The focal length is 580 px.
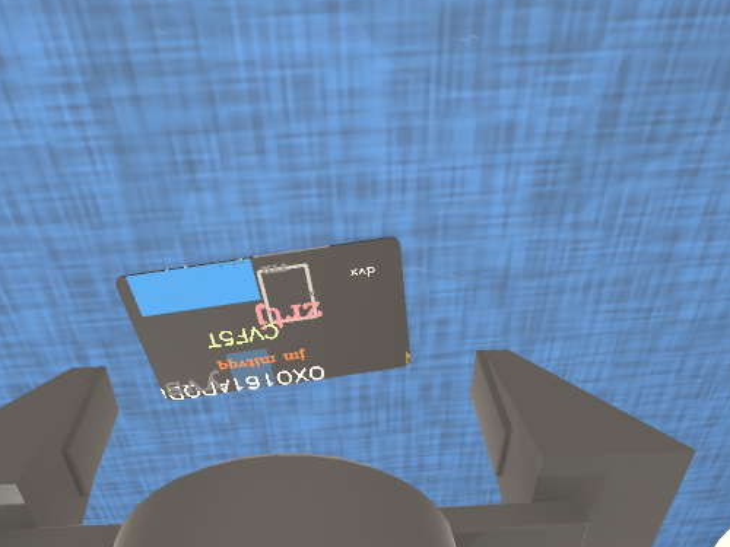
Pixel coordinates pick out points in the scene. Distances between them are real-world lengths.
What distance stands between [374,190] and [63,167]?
83 mm

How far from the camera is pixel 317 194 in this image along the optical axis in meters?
0.161

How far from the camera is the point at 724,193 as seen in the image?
0.175 metres

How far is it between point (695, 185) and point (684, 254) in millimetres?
25

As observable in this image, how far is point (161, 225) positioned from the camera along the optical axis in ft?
0.532

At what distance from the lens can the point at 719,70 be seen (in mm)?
152

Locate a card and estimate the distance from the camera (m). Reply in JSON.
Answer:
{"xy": [272, 318], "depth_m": 0.185}

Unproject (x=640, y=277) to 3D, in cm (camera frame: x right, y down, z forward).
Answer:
(8.9, 0.1, 19.1)

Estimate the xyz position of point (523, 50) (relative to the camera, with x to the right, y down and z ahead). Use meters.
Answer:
(0.039, -0.056, 0.143)

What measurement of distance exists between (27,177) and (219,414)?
104 millimetres

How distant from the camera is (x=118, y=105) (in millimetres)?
141

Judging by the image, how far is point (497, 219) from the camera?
172 mm

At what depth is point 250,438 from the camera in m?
0.219

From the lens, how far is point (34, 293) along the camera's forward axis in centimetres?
17.2
